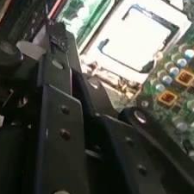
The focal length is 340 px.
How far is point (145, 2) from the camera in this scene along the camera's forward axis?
202 millimetres

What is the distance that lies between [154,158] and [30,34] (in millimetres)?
114

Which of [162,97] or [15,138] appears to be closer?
[15,138]

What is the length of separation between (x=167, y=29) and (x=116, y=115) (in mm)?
114

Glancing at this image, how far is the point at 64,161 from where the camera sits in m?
0.07

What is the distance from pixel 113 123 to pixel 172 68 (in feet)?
0.46

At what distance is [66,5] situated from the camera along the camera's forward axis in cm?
19.8

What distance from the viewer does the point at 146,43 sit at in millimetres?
218

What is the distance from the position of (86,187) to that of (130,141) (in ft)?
0.09

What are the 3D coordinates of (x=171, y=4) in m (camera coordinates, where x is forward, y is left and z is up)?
(0.207, -0.044, 0.055)

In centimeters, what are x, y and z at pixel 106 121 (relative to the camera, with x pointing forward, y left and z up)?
(10.1, -0.2, -0.7)

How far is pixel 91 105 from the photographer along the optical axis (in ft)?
0.38

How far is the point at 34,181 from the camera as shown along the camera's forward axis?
0.218ft

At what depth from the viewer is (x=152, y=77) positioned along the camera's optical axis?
236 millimetres

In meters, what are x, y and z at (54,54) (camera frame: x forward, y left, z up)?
(0.132, 0.016, 0.016)

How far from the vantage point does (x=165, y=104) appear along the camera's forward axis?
0.833 ft

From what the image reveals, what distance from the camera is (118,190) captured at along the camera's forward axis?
8.3 centimetres

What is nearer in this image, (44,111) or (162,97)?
(44,111)

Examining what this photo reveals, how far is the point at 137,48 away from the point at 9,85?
5.00 inches

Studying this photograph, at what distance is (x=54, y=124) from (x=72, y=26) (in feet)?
0.43
